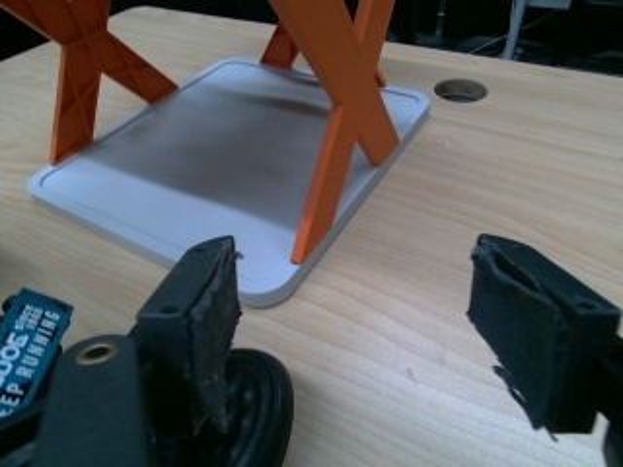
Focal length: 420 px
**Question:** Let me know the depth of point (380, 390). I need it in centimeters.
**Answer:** Approximately 20.2 centimeters.

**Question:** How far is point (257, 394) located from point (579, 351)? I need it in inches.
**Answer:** Around 5.0 inches, point to point.

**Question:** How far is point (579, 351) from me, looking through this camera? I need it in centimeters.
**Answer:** Somewhere near 6.8 centimeters.

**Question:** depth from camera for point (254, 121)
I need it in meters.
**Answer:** Around 0.373 meters.

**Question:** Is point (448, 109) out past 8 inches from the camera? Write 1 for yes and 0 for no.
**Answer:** 1

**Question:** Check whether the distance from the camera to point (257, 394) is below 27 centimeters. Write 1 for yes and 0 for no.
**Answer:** 1

